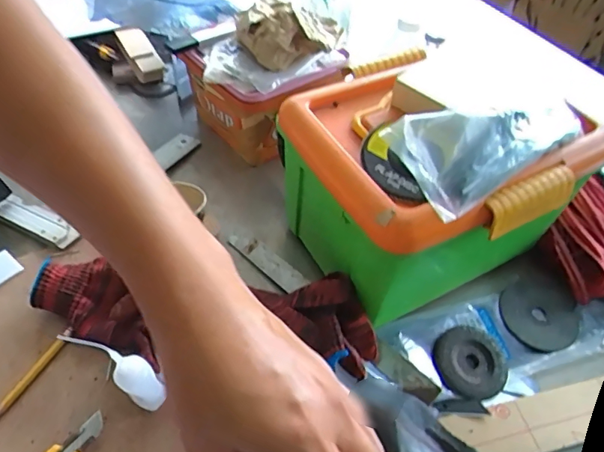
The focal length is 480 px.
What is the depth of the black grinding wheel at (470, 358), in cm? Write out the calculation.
Edge pixels: (433, 362), (506, 362)
True span ~ 7.7 cm
Apparent span = 506 - 433 = 73 px
Distance = focal length * true span / apparent span = 480 * 7.7 / 73 = 50.6 cm
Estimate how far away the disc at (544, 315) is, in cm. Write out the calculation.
Edge pixels: (500, 315), (579, 315)
True span ~ 9.1 cm
Apparent span = 579 - 500 = 79 px
Distance = focal length * true span / apparent span = 480 * 9.1 / 79 = 55.3 cm
